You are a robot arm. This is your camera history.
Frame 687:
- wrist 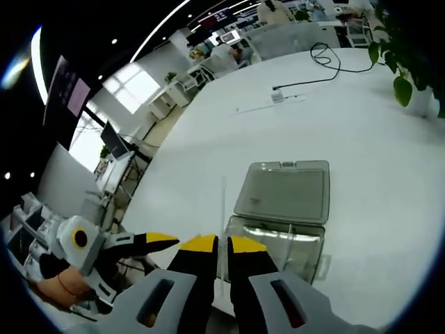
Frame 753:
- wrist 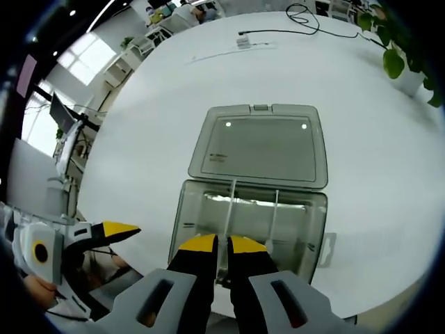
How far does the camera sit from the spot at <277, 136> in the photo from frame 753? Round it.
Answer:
0.2 m
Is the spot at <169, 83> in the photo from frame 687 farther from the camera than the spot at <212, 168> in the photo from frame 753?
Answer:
Yep
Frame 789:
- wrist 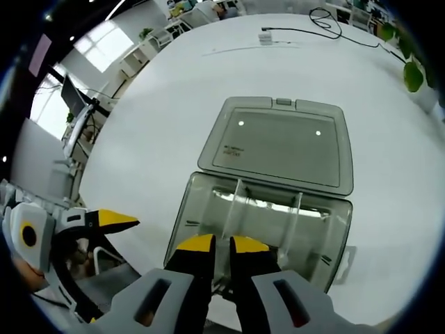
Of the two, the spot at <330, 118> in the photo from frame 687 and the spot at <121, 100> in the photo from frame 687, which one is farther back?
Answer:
The spot at <121, 100> in the photo from frame 687
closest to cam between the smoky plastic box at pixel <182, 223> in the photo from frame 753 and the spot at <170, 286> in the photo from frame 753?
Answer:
The spot at <170, 286> in the photo from frame 753
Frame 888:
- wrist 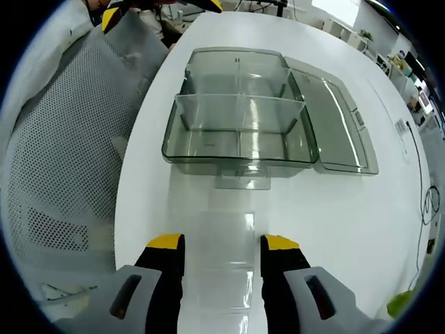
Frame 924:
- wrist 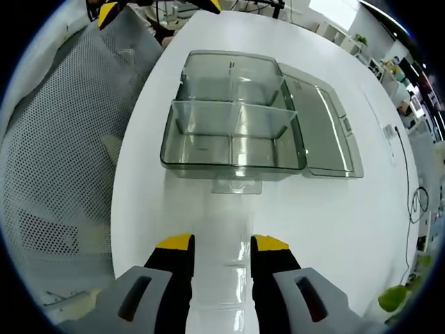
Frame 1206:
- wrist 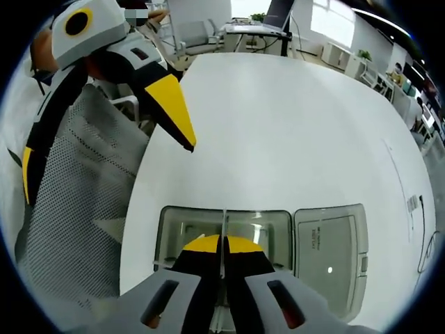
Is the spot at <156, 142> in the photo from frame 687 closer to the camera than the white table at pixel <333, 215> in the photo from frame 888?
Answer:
Nope
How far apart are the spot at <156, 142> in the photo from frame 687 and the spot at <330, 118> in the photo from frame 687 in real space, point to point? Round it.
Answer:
3.7 m
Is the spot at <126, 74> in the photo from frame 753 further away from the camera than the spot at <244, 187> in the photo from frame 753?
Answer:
Yep
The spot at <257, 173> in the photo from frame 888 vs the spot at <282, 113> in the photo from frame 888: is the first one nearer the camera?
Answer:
Yep
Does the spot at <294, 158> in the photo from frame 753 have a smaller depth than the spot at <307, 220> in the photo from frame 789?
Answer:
Nope
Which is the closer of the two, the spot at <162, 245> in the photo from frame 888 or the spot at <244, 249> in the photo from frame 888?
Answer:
The spot at <162, 245> in the photo from frame 888
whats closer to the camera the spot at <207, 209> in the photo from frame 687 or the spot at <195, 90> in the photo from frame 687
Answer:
The spot at <207, 209> in the photo from frame 687
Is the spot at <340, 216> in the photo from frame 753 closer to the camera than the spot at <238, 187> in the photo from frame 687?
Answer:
Yep
